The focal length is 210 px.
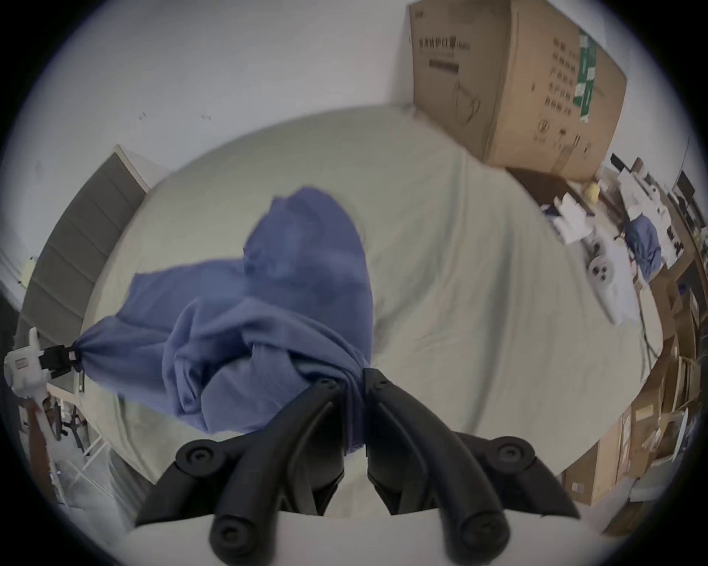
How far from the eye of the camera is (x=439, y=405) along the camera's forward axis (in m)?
0.187

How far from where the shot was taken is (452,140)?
1.496 feet

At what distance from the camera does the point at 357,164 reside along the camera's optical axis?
1.345ft

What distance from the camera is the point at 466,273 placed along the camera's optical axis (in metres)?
0.256

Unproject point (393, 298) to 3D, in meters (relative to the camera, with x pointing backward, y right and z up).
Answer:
(-0.252, 0.049, -0.018)

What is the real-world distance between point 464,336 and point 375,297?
0.118m

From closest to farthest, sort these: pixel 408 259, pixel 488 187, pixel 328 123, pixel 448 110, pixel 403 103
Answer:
1. pixel 408 259
2. pixel 488 187
3. pixel 448 110
4. pixel 328 123
5. pixel 403 103

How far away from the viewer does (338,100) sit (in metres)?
0.670

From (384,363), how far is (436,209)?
0.838 ft

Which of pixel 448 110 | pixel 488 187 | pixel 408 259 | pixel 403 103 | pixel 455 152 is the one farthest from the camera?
pixel 403 103

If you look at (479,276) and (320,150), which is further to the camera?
(320,150)

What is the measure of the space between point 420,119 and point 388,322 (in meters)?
0.703

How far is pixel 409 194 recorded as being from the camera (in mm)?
343

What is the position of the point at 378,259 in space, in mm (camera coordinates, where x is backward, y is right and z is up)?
(-282, 33, 33)

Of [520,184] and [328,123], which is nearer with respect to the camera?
[520,184]

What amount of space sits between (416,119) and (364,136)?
0.249 m

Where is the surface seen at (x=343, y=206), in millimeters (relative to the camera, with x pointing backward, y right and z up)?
(-342, -17, 131)

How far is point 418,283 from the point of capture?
0.258 meters

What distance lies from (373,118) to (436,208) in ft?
1.711

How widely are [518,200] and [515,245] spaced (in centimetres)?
14.1

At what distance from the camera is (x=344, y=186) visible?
373mm

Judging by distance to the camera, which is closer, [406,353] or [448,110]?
[406,353]

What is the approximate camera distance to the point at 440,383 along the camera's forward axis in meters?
0.198
